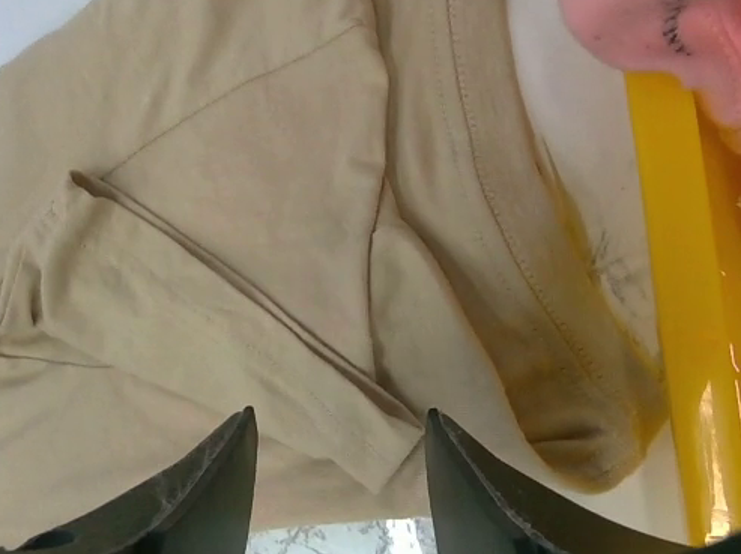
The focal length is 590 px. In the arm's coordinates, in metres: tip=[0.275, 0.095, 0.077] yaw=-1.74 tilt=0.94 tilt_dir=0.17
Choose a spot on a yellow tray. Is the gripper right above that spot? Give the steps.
Yellow tray: pixel (713, 277)
Spot straight below the gripper: (403, 407)
Error right in the picture ≈ 0.082 m
Error up in the picture ≈ 0.034 m
Picture right, in the arm's axes = (cos(yaw), sin(yaw)) = (cos(-1.74), sin(-1.74)) = (-0.168, -0.986)
Picture up, in the arm's axes = (-sin(yaw), cos(yaw)) = (0.986, -0.168)
Move = error right × picture right + error up × picture up = 0.082 × (-0.168, -0.986) + 0.034 × (0.986, -0.168) = (0.020, -0.087) m
Target = tip + move = (0.275, 0.095) + (0.020, -0.087) = (0.295, 0.008) m
Length of the move = √(0.020² + (-0.087)²) = 0.089 m
Lined up (within 0.02 m)? 0.089 ≥ 0.02, so no
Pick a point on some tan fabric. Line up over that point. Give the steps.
Tan fabric: pixel (227, 197)
Spot straight below the gripper: (403, 407)
Error right in the picture ≈ -0.075 m
Error up in the picture ≈ 0.079 m
Picture right, in the arm's axes = (cos(yaw), sin(yaw)) = (cos(-1.74), sin(-1.74)) = (-0.168, -0.986)
Picture up, in the arm's axes = (-sin(yaw), cos(yaw)) = (0.986, -0.168)
Move = error right × picture right + error up × picture up = -0.075 × (-0.168, -0.986) + 0.079 × (0.986, -0.168) = (0.090, 0.061) m
Target = tip + move = (0.275, 0.095) + (0.090, 0.061) = (0.365, 0.156) m
Length of the move = √(0.090² + 0.061²) = 0.109 m
Lined up to begin with (within 0.02 m)? 0.109 ≥ 0.02, so no
